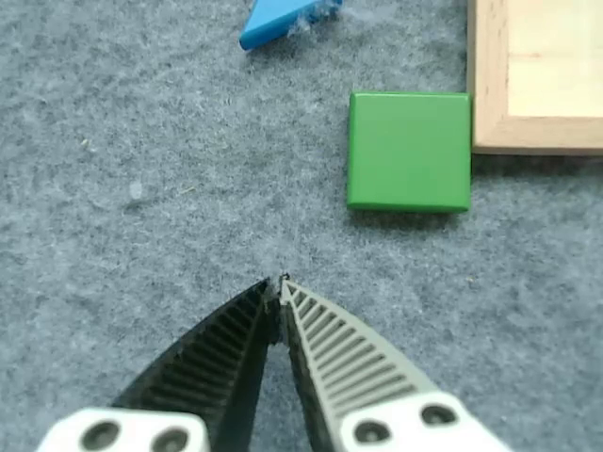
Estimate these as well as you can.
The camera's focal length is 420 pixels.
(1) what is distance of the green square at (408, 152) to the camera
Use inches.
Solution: 4.9in.
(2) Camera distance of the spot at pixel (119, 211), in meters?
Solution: Roughly 0.140m.
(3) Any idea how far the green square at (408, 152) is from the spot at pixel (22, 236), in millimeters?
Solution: About 127mm.
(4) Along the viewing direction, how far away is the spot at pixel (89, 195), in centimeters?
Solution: I'd say 14.1cm.
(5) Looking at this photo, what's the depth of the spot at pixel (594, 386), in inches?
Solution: It's about 4.9in away.
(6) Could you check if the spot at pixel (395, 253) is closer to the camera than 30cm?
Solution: Yes
